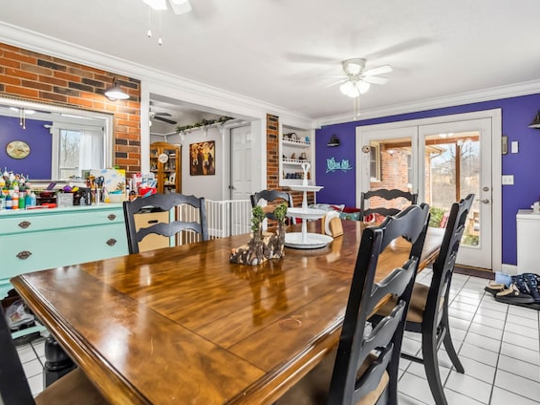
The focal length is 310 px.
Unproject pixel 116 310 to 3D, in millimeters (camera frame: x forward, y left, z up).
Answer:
(837, 420, -296)

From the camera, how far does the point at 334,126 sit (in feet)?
18.4

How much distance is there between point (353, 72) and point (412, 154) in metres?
2.14

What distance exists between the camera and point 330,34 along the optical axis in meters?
2.52

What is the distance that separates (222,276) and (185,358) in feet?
1.74

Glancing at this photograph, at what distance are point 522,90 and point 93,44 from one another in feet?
15.6

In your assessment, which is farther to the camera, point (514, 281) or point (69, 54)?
point (514, 281)

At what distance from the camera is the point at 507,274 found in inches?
142

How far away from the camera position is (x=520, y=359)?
6.66 ft

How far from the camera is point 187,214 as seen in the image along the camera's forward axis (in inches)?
210

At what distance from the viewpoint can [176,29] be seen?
7.97ft

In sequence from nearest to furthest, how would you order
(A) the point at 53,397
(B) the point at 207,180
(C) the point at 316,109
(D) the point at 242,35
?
(A) the point at 53,397
(D) the point at 242,35
(C) the point at 316,109
(B) the point at 207,180

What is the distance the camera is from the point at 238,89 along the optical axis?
156 inches

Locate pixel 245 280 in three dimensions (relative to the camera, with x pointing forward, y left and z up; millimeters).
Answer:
(1096, 89, -279)

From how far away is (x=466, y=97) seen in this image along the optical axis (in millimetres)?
4092

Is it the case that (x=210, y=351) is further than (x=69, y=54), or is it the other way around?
(x=69, y=54)

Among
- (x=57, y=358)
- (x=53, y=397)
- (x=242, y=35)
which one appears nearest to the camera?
(x=53, y=397)

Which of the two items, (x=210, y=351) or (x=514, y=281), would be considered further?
(x=514, y=281)

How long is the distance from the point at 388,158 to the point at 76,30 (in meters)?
4.37

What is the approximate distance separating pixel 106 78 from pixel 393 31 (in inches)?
104

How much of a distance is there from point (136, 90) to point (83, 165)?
948mm

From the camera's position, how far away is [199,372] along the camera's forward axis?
0.57 metres

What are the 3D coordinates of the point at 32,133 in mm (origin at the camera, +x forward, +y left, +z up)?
(2653, 2044, 598)
